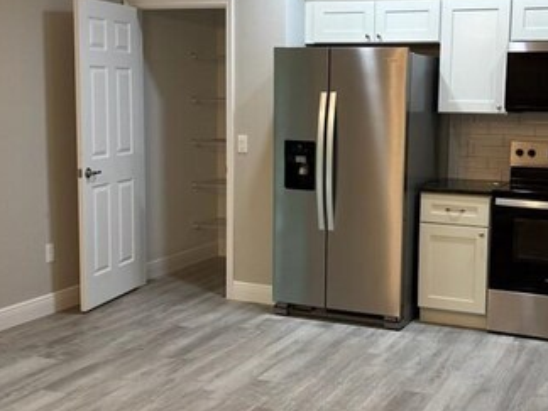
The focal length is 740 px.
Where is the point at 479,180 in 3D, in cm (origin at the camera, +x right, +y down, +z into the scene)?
(143, -18, 502)

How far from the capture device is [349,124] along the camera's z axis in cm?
455

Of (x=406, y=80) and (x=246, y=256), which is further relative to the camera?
(x=246, y=256)

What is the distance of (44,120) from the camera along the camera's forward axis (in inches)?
195

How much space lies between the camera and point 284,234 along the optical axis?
16.0 feet

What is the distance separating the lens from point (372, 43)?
16.3ft

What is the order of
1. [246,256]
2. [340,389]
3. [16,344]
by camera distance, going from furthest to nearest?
[246,256] > [16,344] > [340,389]

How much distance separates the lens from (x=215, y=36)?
6672 mm

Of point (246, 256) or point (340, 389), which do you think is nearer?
point (340, 389)

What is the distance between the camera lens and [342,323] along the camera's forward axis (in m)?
4.79

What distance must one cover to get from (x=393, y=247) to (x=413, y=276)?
0.34 meters

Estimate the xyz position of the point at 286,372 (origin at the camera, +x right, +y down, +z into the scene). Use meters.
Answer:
(0.07, 0.89, 3.96)

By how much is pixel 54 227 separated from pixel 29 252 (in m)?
0.27

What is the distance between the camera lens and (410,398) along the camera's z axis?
11.8ft

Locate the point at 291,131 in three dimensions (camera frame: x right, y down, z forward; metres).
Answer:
(0.12, -0.48, 4.76)

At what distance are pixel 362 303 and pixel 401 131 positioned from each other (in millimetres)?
1136

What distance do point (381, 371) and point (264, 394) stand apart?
68 cm

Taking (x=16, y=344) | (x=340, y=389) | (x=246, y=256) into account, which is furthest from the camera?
(x=246, y=256)

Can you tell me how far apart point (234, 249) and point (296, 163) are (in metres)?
0.90

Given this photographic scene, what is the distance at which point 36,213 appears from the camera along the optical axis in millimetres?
4947

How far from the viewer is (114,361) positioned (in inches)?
164

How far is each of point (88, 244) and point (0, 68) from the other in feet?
4.00

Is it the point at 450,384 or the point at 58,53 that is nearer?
the point at 450,384
